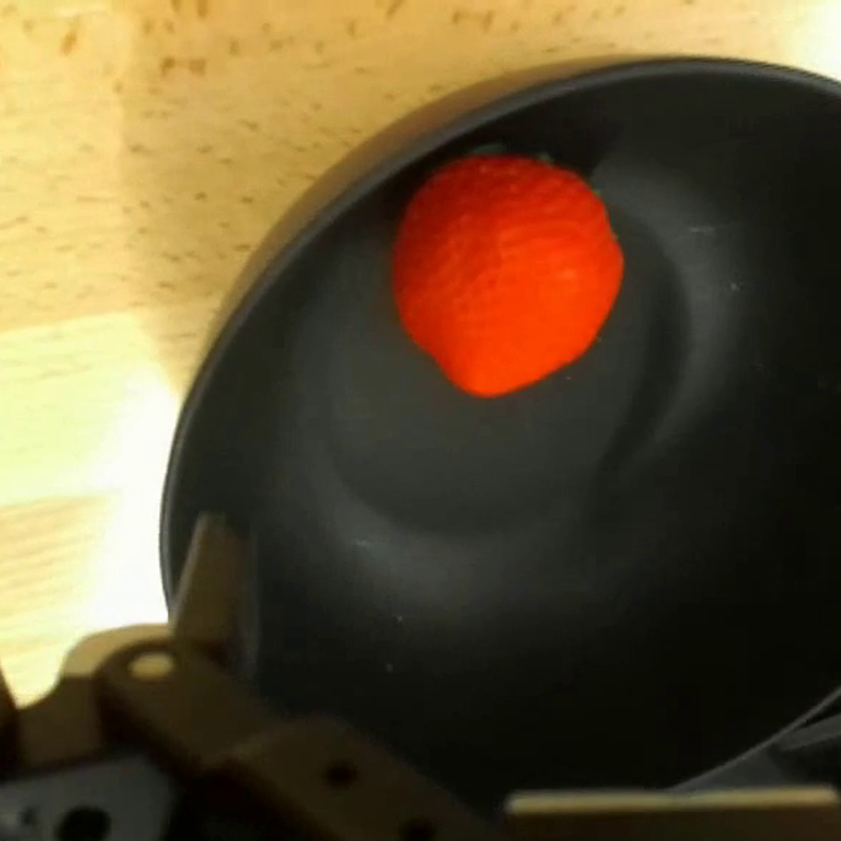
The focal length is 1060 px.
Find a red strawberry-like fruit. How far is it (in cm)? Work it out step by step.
Location: (506, 277)
Edges: (451, 161), (555, 370)
Apparent span = √((555 - 451)² + (370 - 161)²) = 233 px
Real span ≈ 4.4 cm
Depth = focal length × real span / apparent span = 1060 × 4.4 / 233 = 20.0 cm
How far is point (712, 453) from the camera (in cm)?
26.3
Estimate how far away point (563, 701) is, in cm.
26.9
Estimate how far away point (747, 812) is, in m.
0.093
